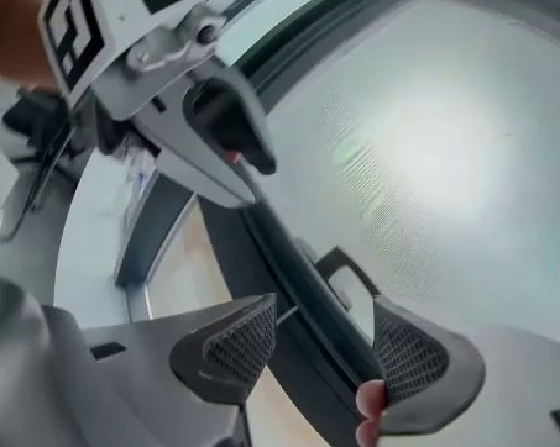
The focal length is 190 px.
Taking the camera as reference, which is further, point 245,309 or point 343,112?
point 343,112

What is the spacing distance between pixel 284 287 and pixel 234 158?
152 mm

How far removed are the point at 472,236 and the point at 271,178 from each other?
34.4 centimetres

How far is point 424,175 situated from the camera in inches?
7.71

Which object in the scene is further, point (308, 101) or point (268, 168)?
point (308, 101)

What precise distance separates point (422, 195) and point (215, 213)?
32.6 cm

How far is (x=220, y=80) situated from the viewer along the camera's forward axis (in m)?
0.123

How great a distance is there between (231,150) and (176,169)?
0.085 meters

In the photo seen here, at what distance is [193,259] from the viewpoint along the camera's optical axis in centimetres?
55.8

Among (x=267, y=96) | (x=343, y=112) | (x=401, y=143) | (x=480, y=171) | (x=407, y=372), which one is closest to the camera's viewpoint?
(x=407, y=372)

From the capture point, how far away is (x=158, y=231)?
0.608m

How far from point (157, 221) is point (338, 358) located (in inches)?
24.75

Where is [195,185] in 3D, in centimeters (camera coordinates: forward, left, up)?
(11.4, 5.3, 2.2)

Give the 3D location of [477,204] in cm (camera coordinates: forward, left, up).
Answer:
(14.9, -23.9, 1.9)

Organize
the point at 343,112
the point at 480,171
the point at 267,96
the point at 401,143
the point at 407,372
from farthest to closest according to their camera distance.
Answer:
the point at 267,96
the point at 343,112
the point at 401,143
the point at 480,171
the point at 407,372

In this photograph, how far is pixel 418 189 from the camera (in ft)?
0.655

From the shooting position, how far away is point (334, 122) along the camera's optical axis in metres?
0.301

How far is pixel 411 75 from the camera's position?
22.1 centimetres

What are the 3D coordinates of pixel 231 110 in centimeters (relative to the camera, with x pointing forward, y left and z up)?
(14.7, 4.5, 9.6)

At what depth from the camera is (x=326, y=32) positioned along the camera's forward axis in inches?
11.92

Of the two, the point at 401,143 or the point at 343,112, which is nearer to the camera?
the point at 401,143

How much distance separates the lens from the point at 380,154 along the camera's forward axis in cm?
24.0

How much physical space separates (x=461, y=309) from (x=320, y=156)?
1.013ft
